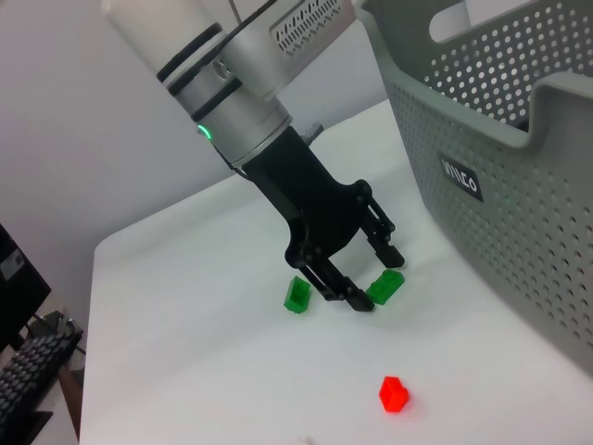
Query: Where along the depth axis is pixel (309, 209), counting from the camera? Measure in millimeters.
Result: 397
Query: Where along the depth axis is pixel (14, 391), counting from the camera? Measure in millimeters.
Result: 907
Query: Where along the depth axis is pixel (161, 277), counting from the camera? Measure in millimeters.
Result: 632
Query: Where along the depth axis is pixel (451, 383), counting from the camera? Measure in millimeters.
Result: 363
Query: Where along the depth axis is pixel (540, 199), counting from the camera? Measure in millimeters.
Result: 274
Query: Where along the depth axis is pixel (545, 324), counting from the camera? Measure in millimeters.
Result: 342
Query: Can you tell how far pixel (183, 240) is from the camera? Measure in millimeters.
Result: 688
